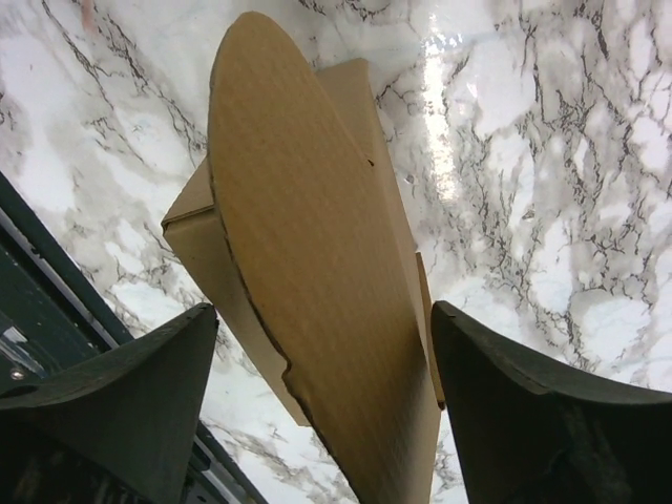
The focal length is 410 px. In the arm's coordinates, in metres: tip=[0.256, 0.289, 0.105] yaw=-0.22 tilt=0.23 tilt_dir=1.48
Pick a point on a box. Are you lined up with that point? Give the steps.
Box: pixel (288, 228)
Spot straight below the gripper: (331, 191)
Gap right in the picture ~ 0.001 m
Gap up in the picture ~ 0.071 m (measured in the arm's xy plane; from this camera angle, the point appears below the landing spot)
Picture right, in the arm's axes = (cos(yaw), sin(yaw)) = (cos(-0.22), sin(-0.22)) = (0.976, -0.218)
Picture up, in the arm's axes = (-sin(yaw), cos(yaw)) = (0.218, 0.976)
Move = gap right * picture right + gap up * picture up = 0.001 * (0.976, -0.218) + 0.071 * (0.218, 0.976) = (0.016, 0.069) m
Goal = tip + move = (0.256, 0.289) + (0.016, 0.069) = (0.272, 0.358) m
Length of the move = sqrt(0.016**2 + 0.069**2) = 0.071 m
Lined up (within 0.02 m)? 0.071 >= 0.02, so no
